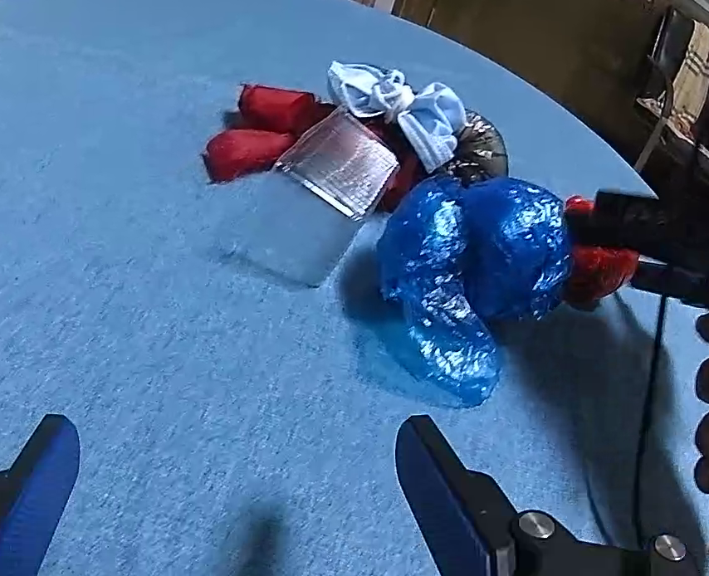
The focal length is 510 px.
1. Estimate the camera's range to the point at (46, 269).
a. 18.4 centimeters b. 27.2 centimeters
a
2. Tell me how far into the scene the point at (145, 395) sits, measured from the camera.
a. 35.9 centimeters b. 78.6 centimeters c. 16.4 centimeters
c
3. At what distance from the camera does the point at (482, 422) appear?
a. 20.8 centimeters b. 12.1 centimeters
a
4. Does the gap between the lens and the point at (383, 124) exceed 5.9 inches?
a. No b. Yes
b
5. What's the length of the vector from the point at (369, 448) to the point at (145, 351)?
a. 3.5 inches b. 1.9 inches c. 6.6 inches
a
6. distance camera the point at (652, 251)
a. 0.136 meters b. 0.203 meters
b
